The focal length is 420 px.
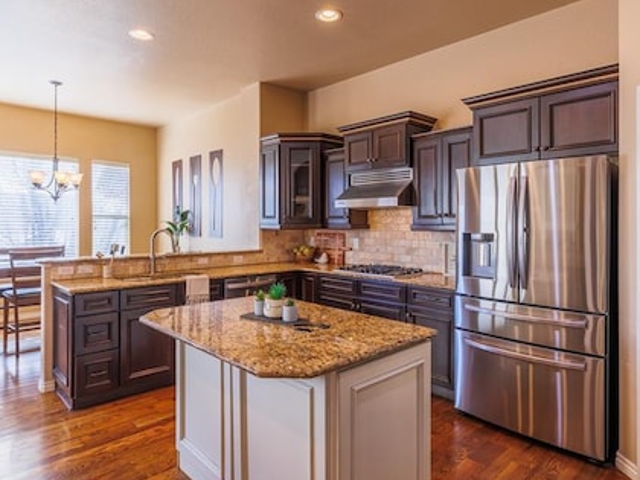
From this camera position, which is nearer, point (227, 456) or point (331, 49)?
point (227, 456)

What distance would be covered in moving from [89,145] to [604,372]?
715 centimetres

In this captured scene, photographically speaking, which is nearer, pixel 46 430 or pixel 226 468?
pixel 226 468

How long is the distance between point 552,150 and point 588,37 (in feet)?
3.77

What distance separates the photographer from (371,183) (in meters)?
4.21

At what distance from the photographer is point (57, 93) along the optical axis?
5.29 metres

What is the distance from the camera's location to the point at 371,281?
12.7 ft

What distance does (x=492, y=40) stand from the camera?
3.65m

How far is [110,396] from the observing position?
3363 mm

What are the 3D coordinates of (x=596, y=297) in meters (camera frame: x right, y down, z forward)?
(1.61, 0.33, 2.45)

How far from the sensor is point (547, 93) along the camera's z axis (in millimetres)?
2726

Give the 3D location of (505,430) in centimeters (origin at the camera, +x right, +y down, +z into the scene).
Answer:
(127, 130, 293)

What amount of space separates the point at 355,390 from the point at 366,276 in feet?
7.66

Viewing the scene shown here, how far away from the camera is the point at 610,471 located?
2.44 m

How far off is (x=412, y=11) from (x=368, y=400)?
298 centimetres

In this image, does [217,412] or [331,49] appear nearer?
[217,412]

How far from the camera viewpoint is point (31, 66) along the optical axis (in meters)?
4.30

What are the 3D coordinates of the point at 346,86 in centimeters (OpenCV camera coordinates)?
(32, -185, 493)

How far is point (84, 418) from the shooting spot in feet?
10.2

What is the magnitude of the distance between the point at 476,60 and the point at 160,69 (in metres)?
3.28

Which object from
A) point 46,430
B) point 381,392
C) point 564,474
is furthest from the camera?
point 46,430

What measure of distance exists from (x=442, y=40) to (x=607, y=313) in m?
2.72

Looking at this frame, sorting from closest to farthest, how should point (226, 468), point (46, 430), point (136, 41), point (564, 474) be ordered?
point (226, 468)
point (564, 474)
point (46, 430)
point (136, 41)
